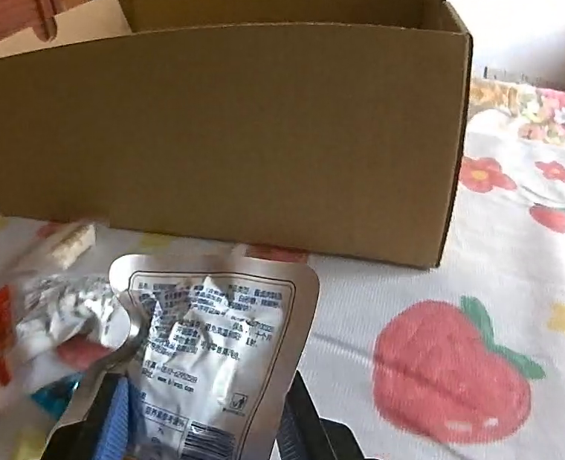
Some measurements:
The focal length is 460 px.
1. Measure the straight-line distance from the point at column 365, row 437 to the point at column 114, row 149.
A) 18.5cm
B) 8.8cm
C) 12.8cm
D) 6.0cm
A)
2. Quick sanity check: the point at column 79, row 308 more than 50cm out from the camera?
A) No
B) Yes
A)
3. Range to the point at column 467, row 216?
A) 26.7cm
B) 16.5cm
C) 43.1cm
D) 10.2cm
A)
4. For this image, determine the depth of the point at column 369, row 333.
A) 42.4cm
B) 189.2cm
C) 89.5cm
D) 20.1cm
D)
